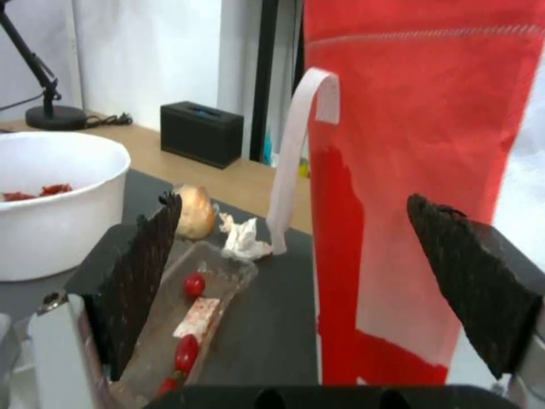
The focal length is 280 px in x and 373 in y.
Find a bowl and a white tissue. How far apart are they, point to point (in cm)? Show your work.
Bowl: at (50, 232), depth ~ 33.7 cm
White tissue: at (241, 245), depth ~ 44.2 cm
Offset in the image plane ~ 22.4 cm
Depth offset = 44.2 - 33.7 = 10.5 cm
Distance = sqrt(offset in the image plane**2 + depth offset**2) = sqrt(22.4**2 + 10.5**2) = 24.7 cm
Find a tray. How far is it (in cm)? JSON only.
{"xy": [227, 276], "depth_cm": 41.7}
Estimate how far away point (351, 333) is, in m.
0.165
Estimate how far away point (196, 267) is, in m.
0.419
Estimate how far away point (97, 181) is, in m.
0.489
